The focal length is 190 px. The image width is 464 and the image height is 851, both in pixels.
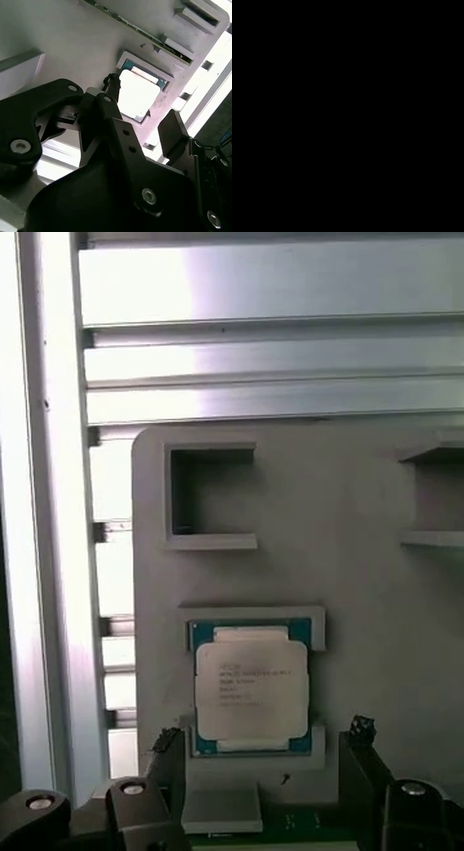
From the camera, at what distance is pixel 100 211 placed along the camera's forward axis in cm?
6.2

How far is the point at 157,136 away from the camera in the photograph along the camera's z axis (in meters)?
0.24

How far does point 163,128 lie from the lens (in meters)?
0.15

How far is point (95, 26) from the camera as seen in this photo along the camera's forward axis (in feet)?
0.59

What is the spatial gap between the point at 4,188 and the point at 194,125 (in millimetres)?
211

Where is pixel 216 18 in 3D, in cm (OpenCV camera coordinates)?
(8.1, -7.9, 14.7)

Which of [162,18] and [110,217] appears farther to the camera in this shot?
[162,18]

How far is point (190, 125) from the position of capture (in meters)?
0.23

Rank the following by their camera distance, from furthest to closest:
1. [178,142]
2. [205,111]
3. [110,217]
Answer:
[205,111], [178,142], [110,217]

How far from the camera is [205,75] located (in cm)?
19.9

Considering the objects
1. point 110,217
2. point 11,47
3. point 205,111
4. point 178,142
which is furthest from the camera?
point 205,111

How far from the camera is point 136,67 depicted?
0.18 metres

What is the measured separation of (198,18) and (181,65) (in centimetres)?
3.9

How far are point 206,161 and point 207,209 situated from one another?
38mm

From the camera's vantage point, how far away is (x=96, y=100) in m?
0.11

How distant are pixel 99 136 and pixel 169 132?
66 mm

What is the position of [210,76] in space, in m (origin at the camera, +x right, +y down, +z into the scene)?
(0.102, -0.043, 0.200)

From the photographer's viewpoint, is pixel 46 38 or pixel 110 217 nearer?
pixel 110 217

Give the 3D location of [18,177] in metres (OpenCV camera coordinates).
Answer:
(-0.032, 0.020, 0.065)

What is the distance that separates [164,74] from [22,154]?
0.15m

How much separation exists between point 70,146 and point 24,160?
194 millimetres

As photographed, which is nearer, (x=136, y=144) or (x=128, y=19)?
(x=136, y=144)

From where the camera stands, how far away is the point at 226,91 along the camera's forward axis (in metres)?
0.20
